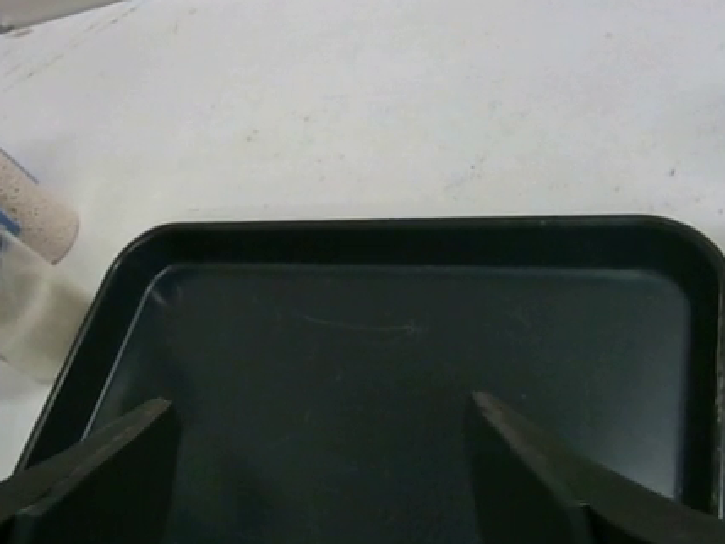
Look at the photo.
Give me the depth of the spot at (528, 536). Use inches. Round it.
4 in
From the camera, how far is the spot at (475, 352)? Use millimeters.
319 mm
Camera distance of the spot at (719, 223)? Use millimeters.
312 mm
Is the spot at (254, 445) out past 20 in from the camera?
no
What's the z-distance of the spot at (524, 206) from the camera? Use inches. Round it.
14 in
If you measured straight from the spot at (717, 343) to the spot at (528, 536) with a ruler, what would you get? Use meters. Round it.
0.19 m
